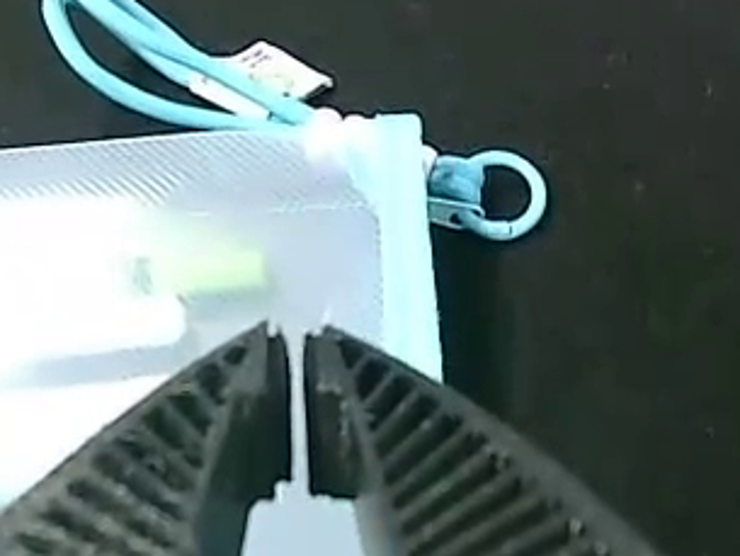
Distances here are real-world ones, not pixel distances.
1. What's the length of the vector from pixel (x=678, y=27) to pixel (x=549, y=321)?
0.105 meters.
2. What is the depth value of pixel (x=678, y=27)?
0.298 meters.
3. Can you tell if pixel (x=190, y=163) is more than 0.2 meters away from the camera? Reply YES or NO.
YES.
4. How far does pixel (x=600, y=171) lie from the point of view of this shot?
0.269 meters.
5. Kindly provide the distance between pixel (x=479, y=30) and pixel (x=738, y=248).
0.098 meters.
